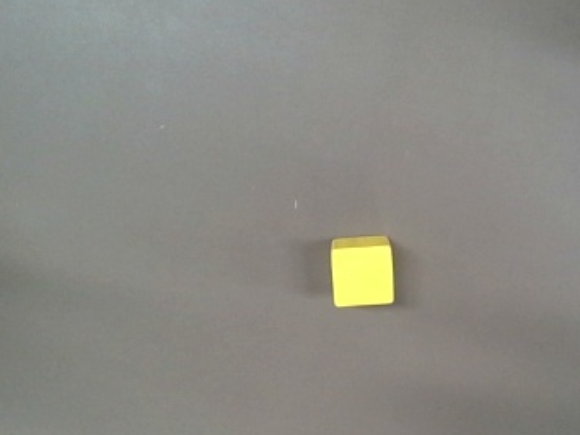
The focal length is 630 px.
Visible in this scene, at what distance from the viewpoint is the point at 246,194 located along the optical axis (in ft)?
1.853

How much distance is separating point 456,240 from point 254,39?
24.1cm

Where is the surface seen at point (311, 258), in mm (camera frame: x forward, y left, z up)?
(566, -21, -37)

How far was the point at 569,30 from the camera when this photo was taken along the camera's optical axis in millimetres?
511

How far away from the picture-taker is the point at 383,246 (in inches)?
20.10

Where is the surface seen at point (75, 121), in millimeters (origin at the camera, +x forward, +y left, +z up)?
(574, 180, 80)

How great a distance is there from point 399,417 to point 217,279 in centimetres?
21.4

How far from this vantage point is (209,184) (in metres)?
0.568

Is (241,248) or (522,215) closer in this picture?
(522,215)

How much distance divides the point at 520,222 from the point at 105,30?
1.271ft

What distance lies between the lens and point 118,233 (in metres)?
0.584

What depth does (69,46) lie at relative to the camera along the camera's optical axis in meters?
0.566

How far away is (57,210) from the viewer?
0.588m

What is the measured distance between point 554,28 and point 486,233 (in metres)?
0.180

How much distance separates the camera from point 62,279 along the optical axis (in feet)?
1.958

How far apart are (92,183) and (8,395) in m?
0.222

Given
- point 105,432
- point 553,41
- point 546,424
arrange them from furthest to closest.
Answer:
1. point 105,432
2. point 546,424
3. point 553,41

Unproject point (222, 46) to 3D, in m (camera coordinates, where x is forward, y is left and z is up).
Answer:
(0.550, 0.054, 0.141)

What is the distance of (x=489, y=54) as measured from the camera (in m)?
0.522

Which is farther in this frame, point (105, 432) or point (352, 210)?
point (105, 432)

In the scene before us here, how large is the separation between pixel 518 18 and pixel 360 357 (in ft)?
1.064

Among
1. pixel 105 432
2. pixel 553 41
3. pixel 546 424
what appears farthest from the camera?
pixel 105 432
